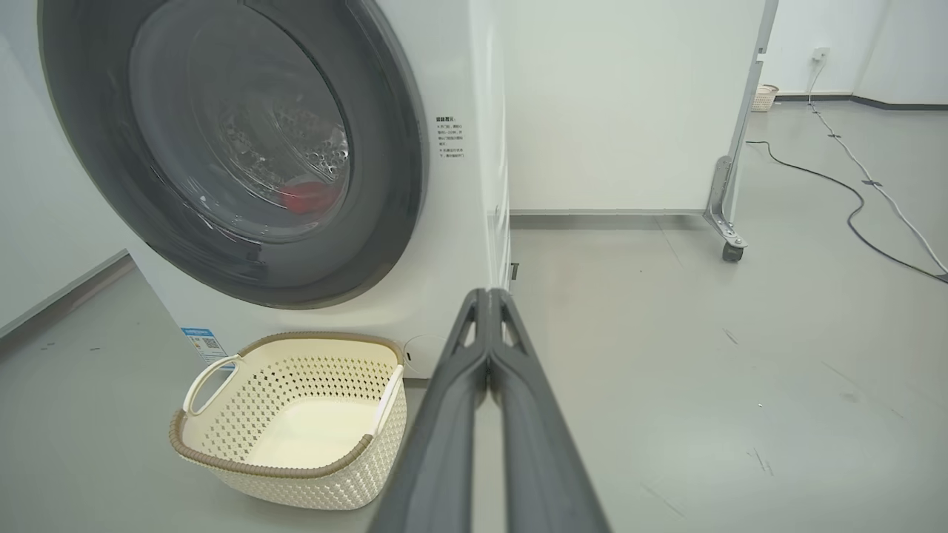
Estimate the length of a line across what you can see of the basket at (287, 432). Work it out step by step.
Physical span ~ 22.9 cm
Edge pixels: (280, 503), (297, 333)
Span in pixels = sqrt((297 - 280)**2 + (503 - 333)**2) = 171 px
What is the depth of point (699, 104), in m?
0.815
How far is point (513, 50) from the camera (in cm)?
80.9
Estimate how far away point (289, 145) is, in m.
0.478
